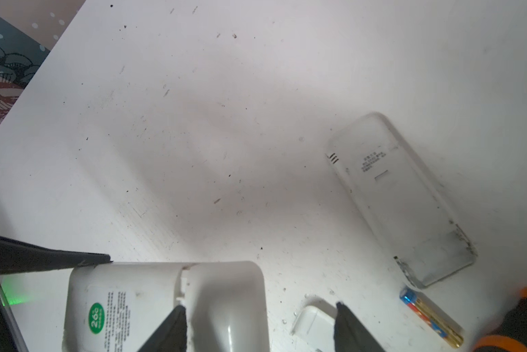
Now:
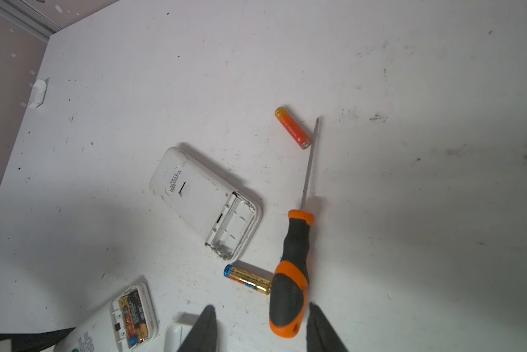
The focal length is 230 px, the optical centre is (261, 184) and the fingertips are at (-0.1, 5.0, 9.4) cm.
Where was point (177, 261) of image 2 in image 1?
[330, 243]
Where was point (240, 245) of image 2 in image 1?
[432, 278]
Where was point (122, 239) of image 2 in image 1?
[254, 176]
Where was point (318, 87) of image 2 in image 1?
out of view
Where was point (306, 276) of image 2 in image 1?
out of view
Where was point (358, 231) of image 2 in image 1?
out of view
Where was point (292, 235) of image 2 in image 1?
out of view
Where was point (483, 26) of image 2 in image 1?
out of view
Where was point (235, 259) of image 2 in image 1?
[422, 289]
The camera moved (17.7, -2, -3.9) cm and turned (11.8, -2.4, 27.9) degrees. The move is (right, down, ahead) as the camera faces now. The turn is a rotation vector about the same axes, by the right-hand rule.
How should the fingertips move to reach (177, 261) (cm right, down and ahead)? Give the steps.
Same point in image 1: (330, 243)
Lens distortion: small
With the camera's turn undone = (330, 243) rotated by (-11.8, 2.4, -27.9) degrees = (378, 250)
Disparity in x = 378 − 177 = 201 px
Pixels from centre = 378 − 261 = 117 px
Depth = (focal length × move right − pixels from centre × move ahead) / disparity = (230 × 17.7 − 117 × (-3.9)) / 201 = (4071 − (-456.3)) / 201 = 4527.3 / 201 = 22.5 cm
Right of the camera ≈ -8.2 cm
Down from the camera ≈ 7.0 cm
From the fingertips = (right, down, depth) − fingertips = (-8.2, 7.0, 22.5) − (-0.1, 5.0, 9.4) = (-8.1, 2.0, 13.1) cm
If I closed now, would that point be between the fingertips? no
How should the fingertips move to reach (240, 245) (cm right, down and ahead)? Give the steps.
Same point in image 1: (432, 278)
Lens distortion: small
With the camera's turn undone = (432, 278) rotated by (-11.8, 2.4, -27.9) degrees = (499, 233)
Disparity in x = 499 − 240 = 259 px
Pixels from centre = 499 − 261 = 238 px
Depth = (focal length × move right − pixels from centre × move ahead) / disparity = (230 × 17.7 − 238 × (-3.9)) / 259 = (4071 − (-928.2)) / 259 = 4999.2 / 259 = 19.3 cm
Right of the camera ≈ -1.8 cm
Down from the camera ≈ 4.7 cm
From the fingertips = (right, down, depth) − fingertips = (-1.8, 4.7, 19.3) − (-0.1, 5.0, 9.4) = (-1.7, -0.3, 9.9) cm
If I closed now, would that point be between the fingertips? no
